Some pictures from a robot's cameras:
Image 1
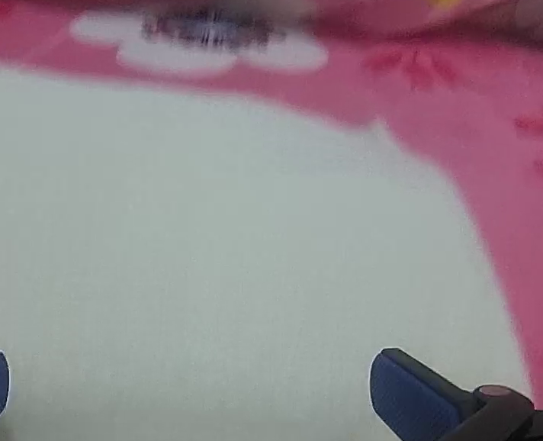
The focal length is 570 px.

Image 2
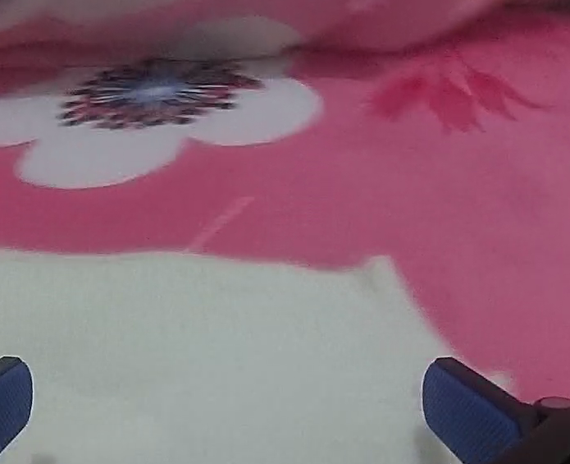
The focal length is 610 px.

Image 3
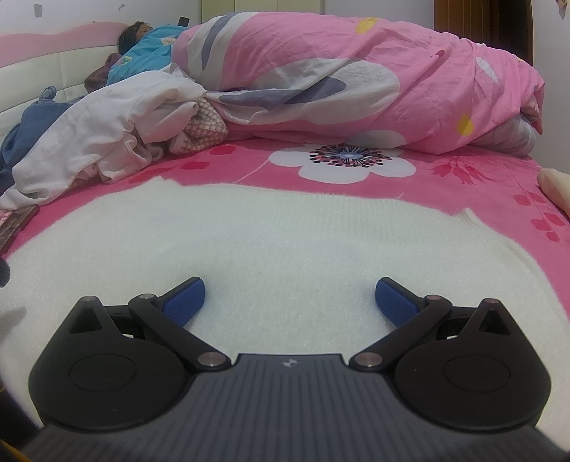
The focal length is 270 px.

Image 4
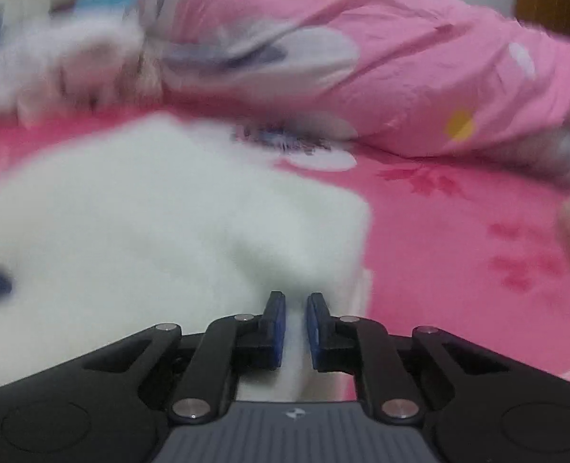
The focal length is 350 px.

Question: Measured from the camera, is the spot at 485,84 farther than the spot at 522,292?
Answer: yep

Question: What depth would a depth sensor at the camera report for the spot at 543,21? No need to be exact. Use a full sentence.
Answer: In this image, the depth of the spot at 543,21 is roughly 59 inches.

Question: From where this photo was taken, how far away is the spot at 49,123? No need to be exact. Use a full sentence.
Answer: The picture puts the spot at 49,123 at a depth of 19 inches.

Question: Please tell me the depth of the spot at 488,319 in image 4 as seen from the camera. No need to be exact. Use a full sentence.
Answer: The spot at 488,319 in image 4 is at a depth of 9 inches.

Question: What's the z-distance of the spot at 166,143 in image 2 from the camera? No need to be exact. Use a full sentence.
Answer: The estimated depth of the spot at 166,143 in image 2 from the camera is 15 inches.

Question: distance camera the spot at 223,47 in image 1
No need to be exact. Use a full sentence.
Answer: The spot at 223,47 in image 1 has a depth from the camera of 20 inches.

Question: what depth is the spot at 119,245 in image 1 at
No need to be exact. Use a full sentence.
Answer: The distance from the camera to the spot at 119,245 in image 1 is 8 inches.

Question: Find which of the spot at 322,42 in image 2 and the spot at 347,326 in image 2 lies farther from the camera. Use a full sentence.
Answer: Of the spot at 322,42 in image 2 and the spot at 347,326 in image 2, the more distant from the viewpoint is the spot at 322,42 in image 2.

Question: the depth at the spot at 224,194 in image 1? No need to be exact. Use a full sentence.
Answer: The camera depth at the spot at 224,194 in image 1 is 10 inches.

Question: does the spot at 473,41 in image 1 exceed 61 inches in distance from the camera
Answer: nope

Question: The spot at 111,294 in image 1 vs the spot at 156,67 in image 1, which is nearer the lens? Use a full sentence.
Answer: Weighing the spot at 111,294 in image 1 against the spot at 156,67 in image 1 for camera distance, the nearer is the spot at 111,294 in image 1.

